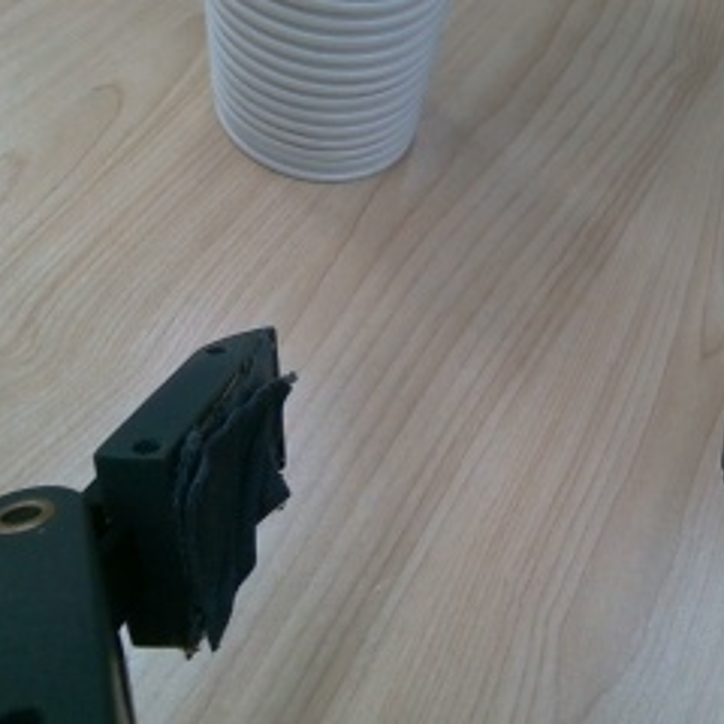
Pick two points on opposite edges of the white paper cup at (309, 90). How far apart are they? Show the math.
Real span ~ 6.7 cm
Endpoints: (215, 90), (423, 90)
Span in the image = 423 - 215 = 208 px
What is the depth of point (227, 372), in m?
0.089
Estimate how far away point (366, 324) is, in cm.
20.3
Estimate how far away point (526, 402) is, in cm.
20.2
